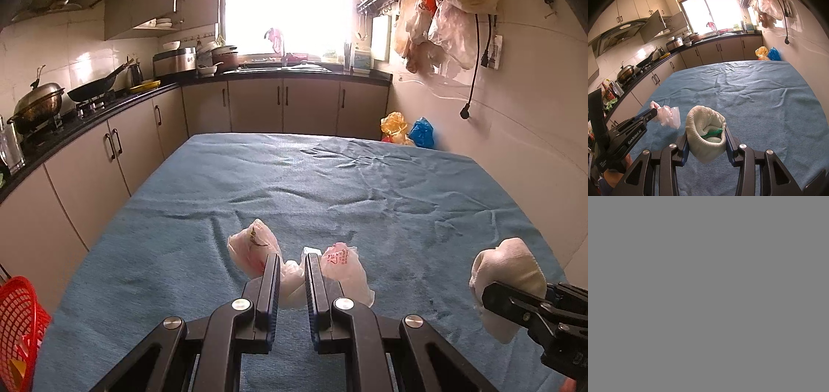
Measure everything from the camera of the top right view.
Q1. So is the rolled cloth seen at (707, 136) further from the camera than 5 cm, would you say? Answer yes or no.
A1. yes

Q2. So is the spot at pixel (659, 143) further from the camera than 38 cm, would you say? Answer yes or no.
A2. no

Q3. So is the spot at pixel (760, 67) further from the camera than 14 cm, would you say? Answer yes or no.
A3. yes

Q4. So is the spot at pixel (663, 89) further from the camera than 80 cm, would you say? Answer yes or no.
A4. no

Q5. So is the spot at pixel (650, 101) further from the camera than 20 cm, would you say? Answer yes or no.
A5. yes

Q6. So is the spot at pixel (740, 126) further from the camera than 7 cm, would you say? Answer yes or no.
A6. yes

